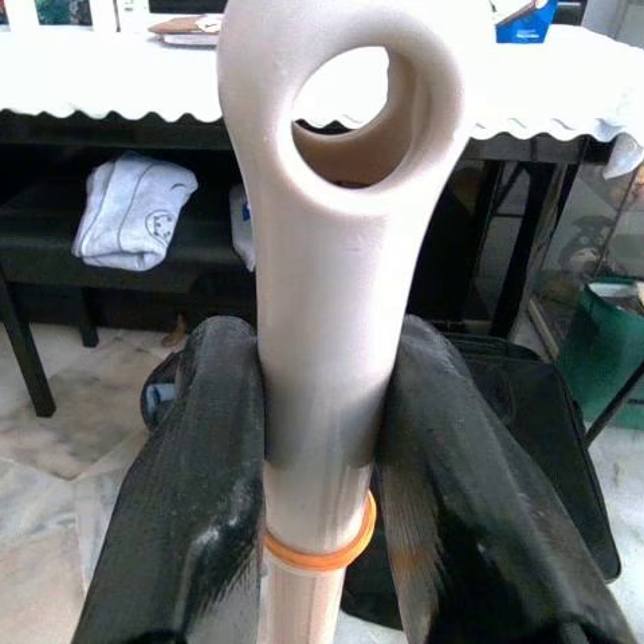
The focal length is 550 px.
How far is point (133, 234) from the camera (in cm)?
84.8
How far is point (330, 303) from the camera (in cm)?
6.9
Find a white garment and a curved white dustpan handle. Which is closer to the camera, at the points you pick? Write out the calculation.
White garment: pixel (140, 193), depth ≈ 89.6 cm
Curved white dustpan handle: pixel (336, 248), depth ≈ 6.4 cm
Comparison: 6.4 < 89.6
Answer: curved white dustpan handle
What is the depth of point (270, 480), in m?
0.10
